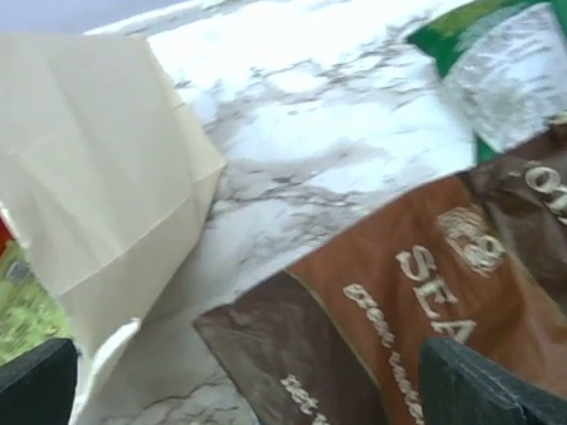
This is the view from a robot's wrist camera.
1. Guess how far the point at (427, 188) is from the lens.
The estimated depth of the point at (427, 188) from the camera is 11.1 in.
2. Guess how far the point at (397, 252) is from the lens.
The estimated depth of the point at (397, 252) from the camera is 10.2 in.
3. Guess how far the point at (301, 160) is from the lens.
The estimated depth of the point at (301, 160) from the camera is 17.8 in.
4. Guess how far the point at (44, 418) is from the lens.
The estimated depth of the point at (44, 418) from the camera is 4.8 in.
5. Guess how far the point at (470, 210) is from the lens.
The estimated depth of the point at (470, 210) from the camera is 10.9 in.
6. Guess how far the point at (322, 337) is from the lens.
The estimated depth of the point at (322, 337) from the camera is 9.0 in.
